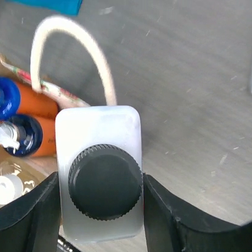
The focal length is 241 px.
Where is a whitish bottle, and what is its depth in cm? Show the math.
Position in the image: (97, 125)
Edges: (97, 106), (104, 240)
Apparent size = √((104 - 97)² + (240 - 106)²) = 134 px
Physical size ≈ 7.3 cm
Depth = focal length · physical size / apparent size = 241 · 7.3 / 134 = 13.1 cm
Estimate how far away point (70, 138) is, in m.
0.123
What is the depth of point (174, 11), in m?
0.378
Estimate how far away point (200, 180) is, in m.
0.374
